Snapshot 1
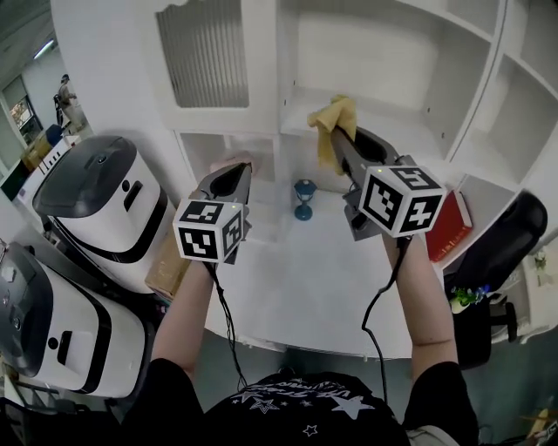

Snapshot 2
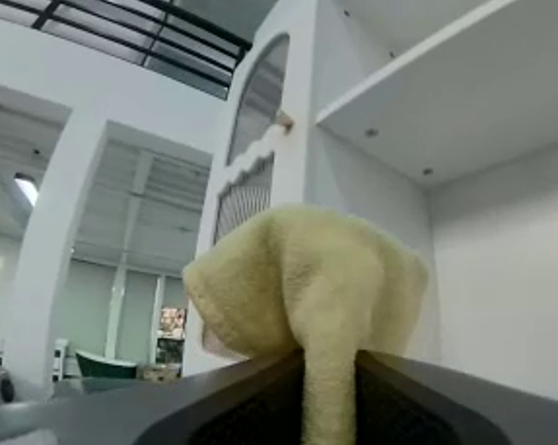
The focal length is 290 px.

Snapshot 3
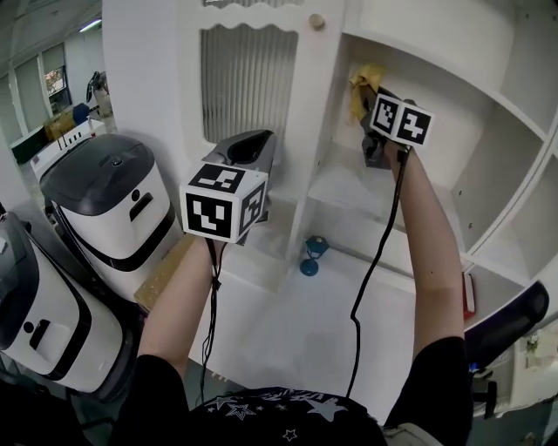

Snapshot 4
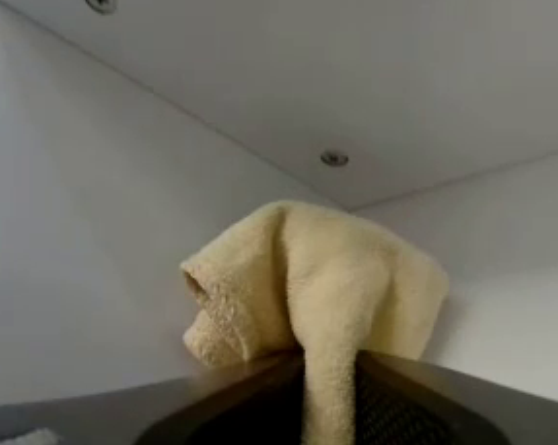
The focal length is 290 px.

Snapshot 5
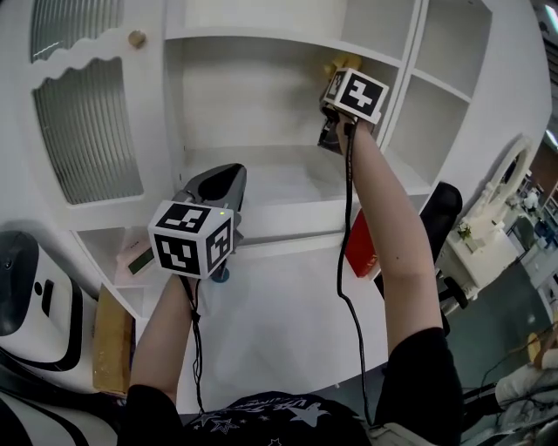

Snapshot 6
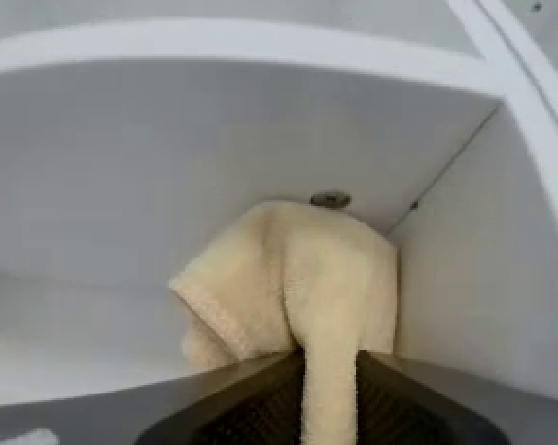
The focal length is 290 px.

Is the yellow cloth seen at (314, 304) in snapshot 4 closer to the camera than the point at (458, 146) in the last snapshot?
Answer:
no
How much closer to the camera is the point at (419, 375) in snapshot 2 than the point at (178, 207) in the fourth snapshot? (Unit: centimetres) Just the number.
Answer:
5.7
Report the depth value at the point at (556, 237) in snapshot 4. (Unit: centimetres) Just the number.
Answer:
9.6
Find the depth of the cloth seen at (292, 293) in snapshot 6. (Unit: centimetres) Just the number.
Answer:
10.7
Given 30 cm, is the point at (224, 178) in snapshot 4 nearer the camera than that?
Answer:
yes
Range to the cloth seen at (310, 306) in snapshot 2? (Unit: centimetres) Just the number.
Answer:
10.2
